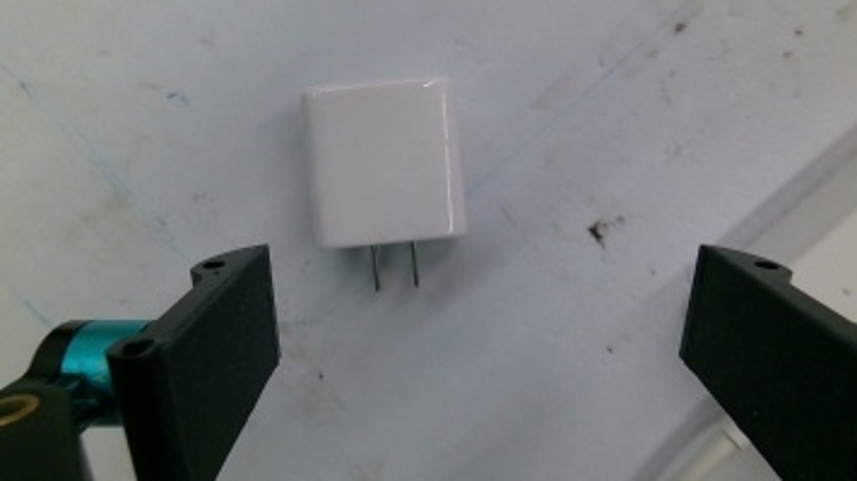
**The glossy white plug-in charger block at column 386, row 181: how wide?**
Best guess: 4.3 cm.

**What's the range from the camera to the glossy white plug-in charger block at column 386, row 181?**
The depth is 15.4 cm.

